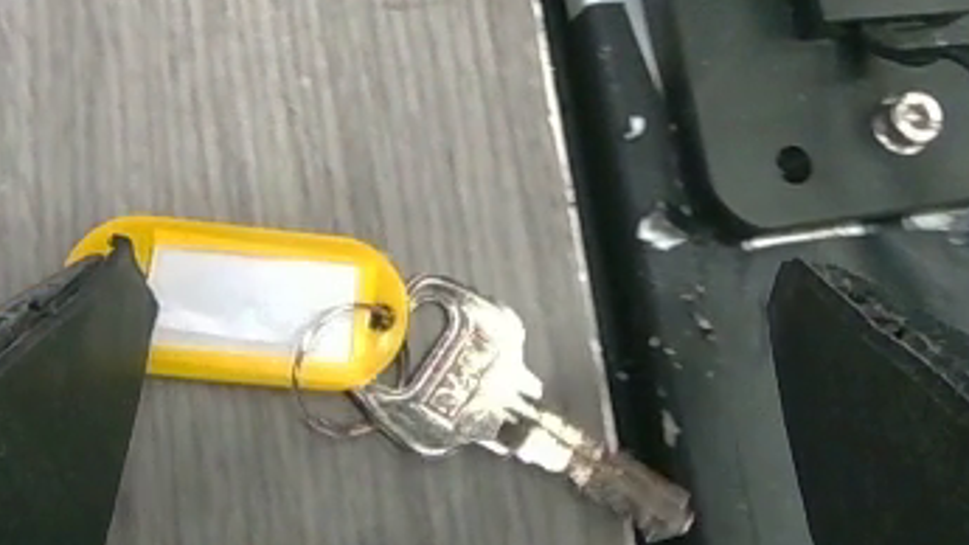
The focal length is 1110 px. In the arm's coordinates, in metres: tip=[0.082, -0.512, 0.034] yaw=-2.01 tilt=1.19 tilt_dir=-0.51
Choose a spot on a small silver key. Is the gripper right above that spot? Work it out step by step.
Small silver key: at (473, 389)
Going straight down, the gripper lands at: (450, 308)
Offset right in the image ≈ 0.004 m
Offset up in the image ≈ -0.011 m
Image right, in the arm's axes = (cos(yaw), sin(yaw)) = (cos(-2.01), sin(-2.01)) = (-0.425, -0.905)
Image up, in the arm's axes = (-sin(yaw), cos(yaw)) = (0.905, -0.425)
Move = offset right * image right + offset up * image up = 0.004 * (-0.425, -0.905) + (-0.011) * (0.905, -0.425) = (-0.012, 0.001) m
Goal = tip + move = (0.082, -0.512) + (-0.012, 0.001) = (0.070, -0.511) m
Distance to move = sqrt((-0.012)^2 + 0.001^2) = 0.012 m
Lined up (within 0.02 m)? 0.012 < 0.02, so yes
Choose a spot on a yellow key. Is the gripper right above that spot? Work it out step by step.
Yellow key: at (242, 290)
Going straight down, the gripper lands at: (450, 308)
Offset right in the image ≈ -0.029 m
Offset up in the image ≈ 0.002 m
Image right, in the arm's axes = (cos(yaw), sin(yaw)) = (cos(-2.01), sin(-2.01)) = (-0.425, -0.905)
Image up, in the arm's axes = (-sin(yaw), cos(yaw)) = (0.905, -0.425)
Move = offset right * image right + offset up * image up = -0.029 * (-0.425, -0.905) + 0.002 * (0.905, -0.425) = (0.014, 0.025) m
Goal = tip + move = (0.082, -0.512) + (0.014, 0.025) = (0.096, -0.487) m
Distance to move = sqrt(0.014^2 + 0.025^2) = 0.029 m
Lined up (within 0.02 m)? 0.029 >= 0.02, so no
